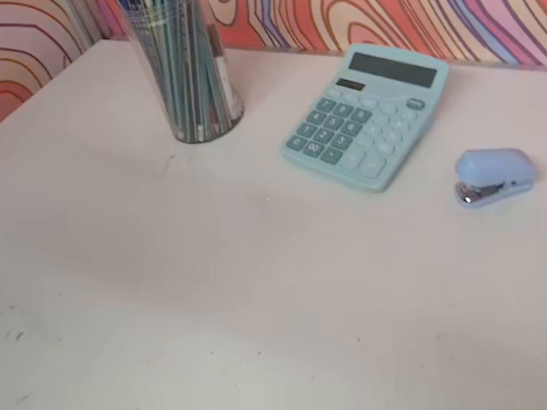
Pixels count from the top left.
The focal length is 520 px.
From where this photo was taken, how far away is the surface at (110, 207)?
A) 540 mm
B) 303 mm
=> A
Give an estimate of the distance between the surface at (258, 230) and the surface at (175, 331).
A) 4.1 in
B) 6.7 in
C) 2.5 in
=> A
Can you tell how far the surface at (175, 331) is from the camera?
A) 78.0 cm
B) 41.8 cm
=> B
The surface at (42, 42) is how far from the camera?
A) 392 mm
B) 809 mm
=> B
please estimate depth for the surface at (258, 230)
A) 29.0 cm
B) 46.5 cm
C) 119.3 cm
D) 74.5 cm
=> B
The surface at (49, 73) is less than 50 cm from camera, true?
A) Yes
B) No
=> B
